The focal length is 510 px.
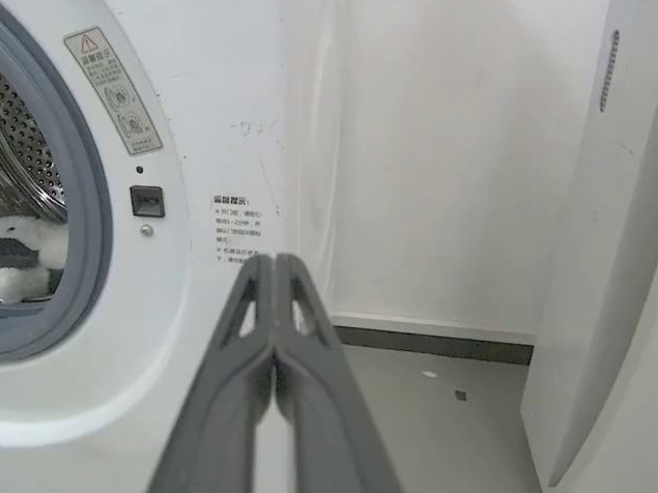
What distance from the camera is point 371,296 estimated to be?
37.28 inches

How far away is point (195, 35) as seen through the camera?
26.8 cm

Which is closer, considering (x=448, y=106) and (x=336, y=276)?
(x=448, y=106)

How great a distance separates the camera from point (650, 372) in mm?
517

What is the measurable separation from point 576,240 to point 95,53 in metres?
0.55

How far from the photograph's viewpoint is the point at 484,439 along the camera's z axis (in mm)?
804

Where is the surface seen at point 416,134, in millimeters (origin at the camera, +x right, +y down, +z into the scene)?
(132, -173, 809)

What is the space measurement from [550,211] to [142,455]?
0.69 metres

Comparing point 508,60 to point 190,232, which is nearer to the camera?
point 190,232

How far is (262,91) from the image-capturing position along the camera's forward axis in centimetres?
27.8

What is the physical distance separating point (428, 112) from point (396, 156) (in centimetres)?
8.2

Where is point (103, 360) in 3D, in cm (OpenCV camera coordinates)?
(-18.9, 9.6, 40.7)

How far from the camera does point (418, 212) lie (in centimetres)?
86.4

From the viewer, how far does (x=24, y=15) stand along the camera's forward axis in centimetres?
29.0

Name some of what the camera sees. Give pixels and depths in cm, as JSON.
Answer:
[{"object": "plush toy", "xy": [19, 257], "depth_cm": 51.6}]

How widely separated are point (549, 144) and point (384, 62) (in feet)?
0.89

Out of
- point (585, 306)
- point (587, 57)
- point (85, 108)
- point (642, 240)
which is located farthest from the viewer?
point (587, 57)

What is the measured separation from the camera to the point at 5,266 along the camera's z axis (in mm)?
512
